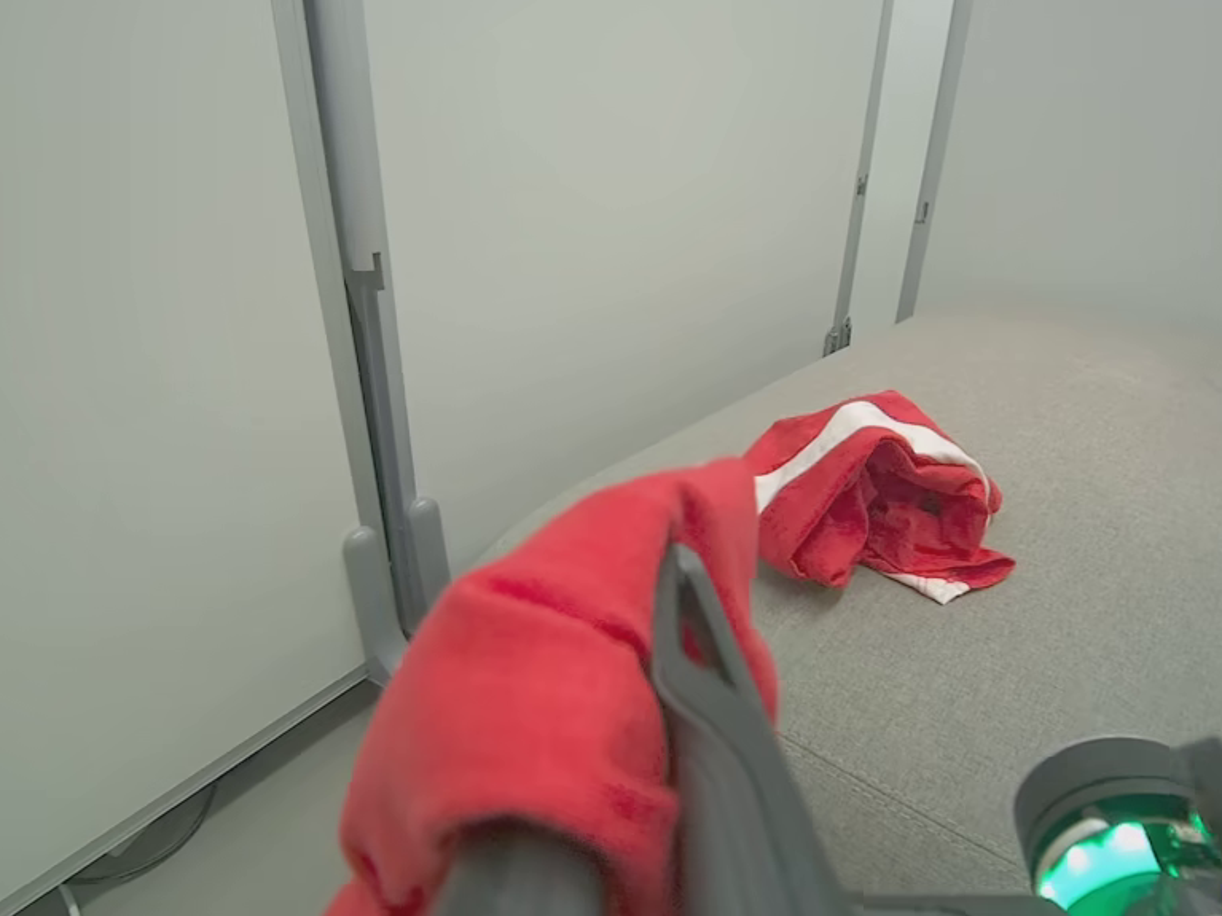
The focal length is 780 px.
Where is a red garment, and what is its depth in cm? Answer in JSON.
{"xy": [875, 494], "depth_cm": 49.8}
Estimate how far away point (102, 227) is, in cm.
51.6
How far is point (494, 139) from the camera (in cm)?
75.3
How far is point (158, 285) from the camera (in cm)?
55.8
